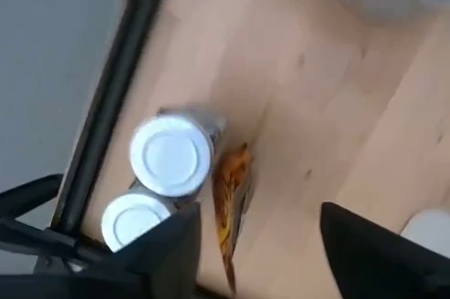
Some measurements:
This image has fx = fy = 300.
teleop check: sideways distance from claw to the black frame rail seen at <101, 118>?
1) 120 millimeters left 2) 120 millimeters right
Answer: 1
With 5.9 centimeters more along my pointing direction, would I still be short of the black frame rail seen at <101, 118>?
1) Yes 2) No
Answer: 1
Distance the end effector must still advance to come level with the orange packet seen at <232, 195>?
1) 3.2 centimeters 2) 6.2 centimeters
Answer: 2
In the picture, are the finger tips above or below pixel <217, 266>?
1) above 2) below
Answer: 1
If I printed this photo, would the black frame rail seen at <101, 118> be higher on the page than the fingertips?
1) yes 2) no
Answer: 1
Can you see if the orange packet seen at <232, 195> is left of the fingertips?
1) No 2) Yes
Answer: 2
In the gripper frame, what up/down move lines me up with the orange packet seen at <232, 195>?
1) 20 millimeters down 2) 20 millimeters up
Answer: 1
